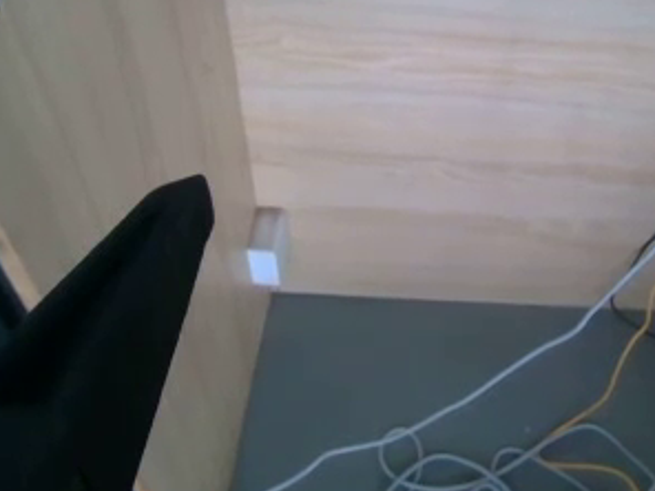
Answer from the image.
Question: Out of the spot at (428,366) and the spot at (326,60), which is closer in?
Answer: The spot at (326,60).

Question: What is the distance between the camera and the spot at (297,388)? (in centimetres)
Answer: ~113 centimeters.

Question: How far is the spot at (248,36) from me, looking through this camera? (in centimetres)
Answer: ~87 centimeters.

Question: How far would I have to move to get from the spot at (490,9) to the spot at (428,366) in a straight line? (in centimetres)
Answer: ~56 centimeters.

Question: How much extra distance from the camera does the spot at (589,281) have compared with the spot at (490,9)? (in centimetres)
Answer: ~34 centimeters.

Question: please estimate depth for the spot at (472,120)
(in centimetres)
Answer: ~93 centimeters.

